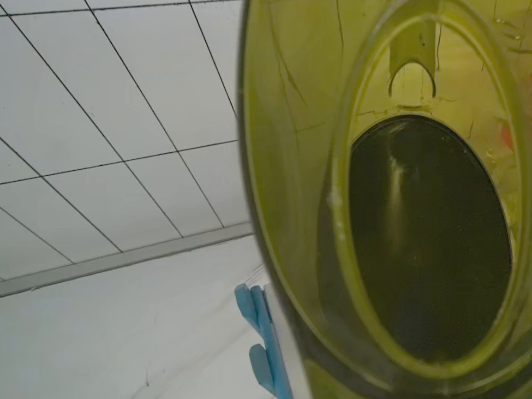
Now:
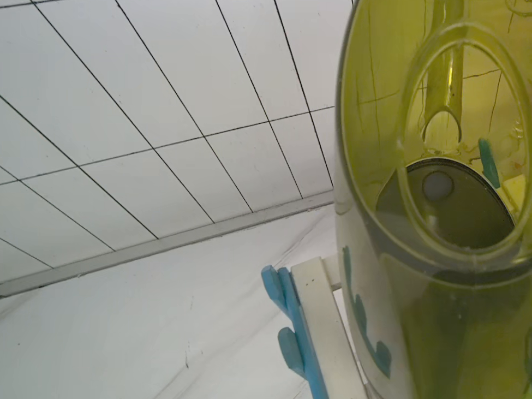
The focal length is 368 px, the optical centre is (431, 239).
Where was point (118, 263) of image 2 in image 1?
[78, 277]
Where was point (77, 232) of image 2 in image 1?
[35, 244]
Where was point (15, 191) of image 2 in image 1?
out of view
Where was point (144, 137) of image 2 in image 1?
[115, 149]
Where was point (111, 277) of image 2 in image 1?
[69, 291]
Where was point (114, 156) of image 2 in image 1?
[82, 168]
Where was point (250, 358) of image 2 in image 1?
[216, 376]
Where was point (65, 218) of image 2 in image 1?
[23, 228]
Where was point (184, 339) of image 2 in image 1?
[146, 356]
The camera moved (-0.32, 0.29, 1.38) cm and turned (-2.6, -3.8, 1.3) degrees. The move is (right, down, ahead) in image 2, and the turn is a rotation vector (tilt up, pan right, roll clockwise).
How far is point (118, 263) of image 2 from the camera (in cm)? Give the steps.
Same point in image 1: (78, 277)
Lens distortion: small
Without the rotation = (78, 277) rotated by (2.6, 3.8, -1.3) degrees = (124, 266)
Shift in x = 124 - 118 = 6 px, too small to triangulate
Estimated depth ≈ 50.9 cm
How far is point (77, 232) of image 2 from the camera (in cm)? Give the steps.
Same point in image 1: (35, 244)
Lens distortion: small
Without the rotation = (35, 244) rotated by (2.6, 3.8, -1.3) degrees = (84, 236)
Shift in x = 84 - 77 = 7 px, too small to triangulate
Estimated depth ≈ 48.5 cm
